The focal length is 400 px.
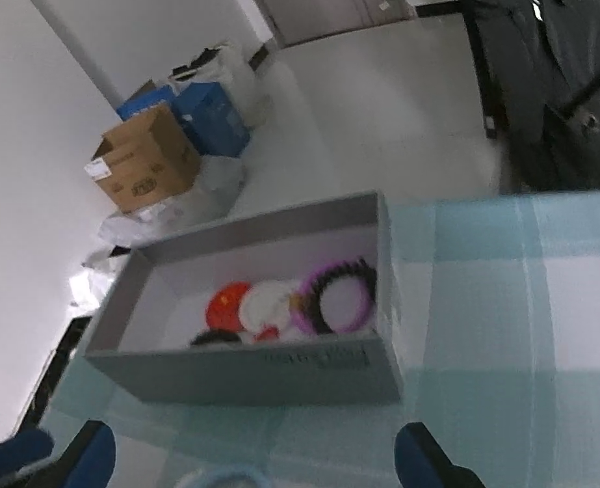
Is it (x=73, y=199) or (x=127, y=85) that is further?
(x=127, y=85)

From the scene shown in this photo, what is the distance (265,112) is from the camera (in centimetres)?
163.3

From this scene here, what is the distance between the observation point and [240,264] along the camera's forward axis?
27.8 cm

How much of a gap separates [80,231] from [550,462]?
1.239 meters

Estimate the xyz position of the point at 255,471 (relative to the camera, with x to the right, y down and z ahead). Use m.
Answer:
(-0.022, 0.117, 0.184)

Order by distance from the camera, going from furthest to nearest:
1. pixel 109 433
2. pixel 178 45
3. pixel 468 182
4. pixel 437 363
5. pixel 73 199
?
pixel 178 45, pixel 73 199, pixel 468 182, pixel 437 363, pixel 109 433

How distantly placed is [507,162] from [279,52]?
6.150 feet

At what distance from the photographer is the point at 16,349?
85.1 cm

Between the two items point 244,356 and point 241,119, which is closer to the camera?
point 244,356

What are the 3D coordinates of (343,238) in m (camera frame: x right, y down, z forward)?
(0.027, -0.004, 0.246)

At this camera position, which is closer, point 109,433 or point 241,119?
point 109,433

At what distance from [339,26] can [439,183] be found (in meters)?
1.727

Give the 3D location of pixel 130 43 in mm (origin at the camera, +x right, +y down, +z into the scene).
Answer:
(-630, -827, 1350)

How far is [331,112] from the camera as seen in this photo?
1.436 m

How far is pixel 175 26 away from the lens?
159.9 centimetres

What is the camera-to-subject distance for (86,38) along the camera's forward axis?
115.5 centimetres

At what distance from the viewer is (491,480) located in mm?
143

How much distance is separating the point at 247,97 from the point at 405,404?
1.504 metres

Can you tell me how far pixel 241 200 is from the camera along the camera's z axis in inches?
47.83

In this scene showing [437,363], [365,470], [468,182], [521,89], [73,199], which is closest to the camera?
[365,470]

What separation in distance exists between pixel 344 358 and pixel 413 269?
10.5cm

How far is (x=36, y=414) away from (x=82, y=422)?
31.93 inches

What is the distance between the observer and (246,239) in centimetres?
26.2
